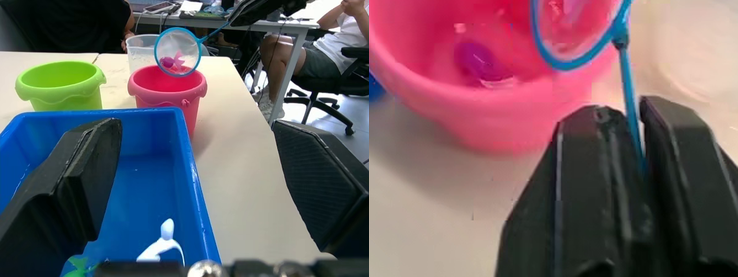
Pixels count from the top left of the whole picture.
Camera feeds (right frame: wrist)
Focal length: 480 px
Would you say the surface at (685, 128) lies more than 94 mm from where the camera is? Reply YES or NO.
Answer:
NO
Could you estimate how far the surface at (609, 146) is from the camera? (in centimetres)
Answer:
The surface at (609, 146) appears at a camera distance of 7.3 cm.
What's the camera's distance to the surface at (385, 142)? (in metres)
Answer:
The camera sees the surface at (385, 142) at a depth of 0.239 m.
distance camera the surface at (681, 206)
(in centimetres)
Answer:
The estimated depth of the surface at (681, 206) from the camera is 6.3 cm.
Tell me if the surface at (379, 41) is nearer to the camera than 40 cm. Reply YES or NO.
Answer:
YES
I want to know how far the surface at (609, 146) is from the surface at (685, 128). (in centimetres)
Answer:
In the real scene, the surface at (609, 146) and the surface at (685, 128) are separated by 1.2 cm, point to point.
